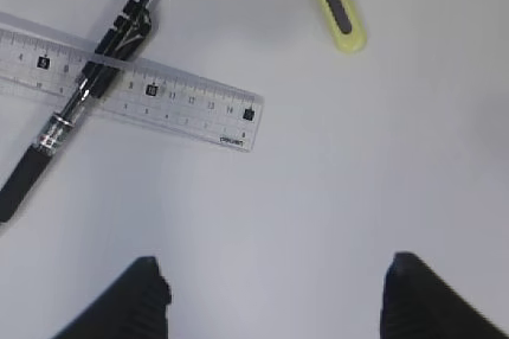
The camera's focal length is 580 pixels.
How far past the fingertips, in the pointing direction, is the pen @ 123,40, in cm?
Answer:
17.8cm
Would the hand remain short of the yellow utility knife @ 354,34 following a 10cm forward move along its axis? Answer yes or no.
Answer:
Yes
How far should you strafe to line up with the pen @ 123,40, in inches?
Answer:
Left 2.7in
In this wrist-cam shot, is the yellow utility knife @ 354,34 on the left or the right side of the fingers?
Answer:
Right
